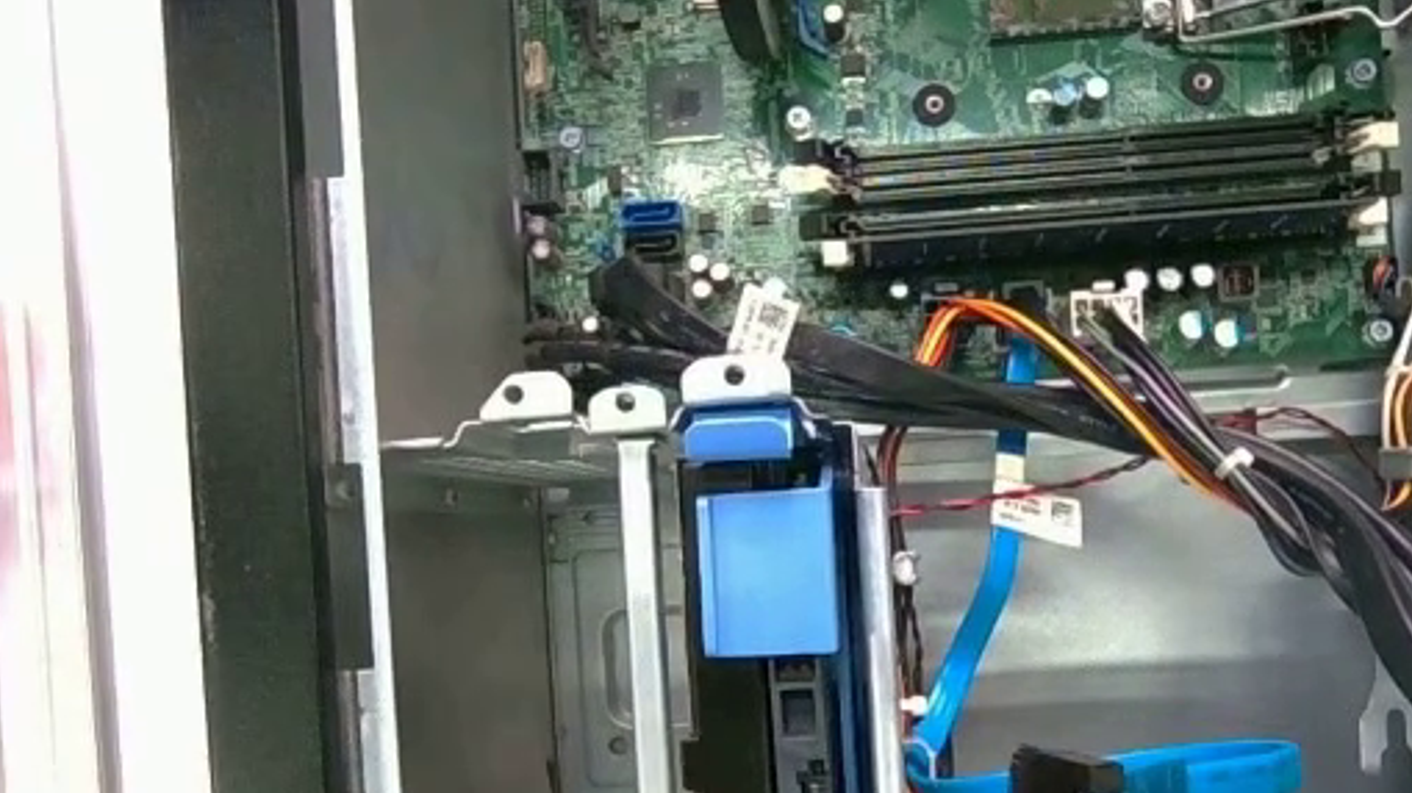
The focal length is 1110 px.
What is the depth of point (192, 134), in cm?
16.4
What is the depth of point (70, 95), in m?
0.351
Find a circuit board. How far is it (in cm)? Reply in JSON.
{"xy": [650, 112], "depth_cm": 31.7}
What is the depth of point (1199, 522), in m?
0.324
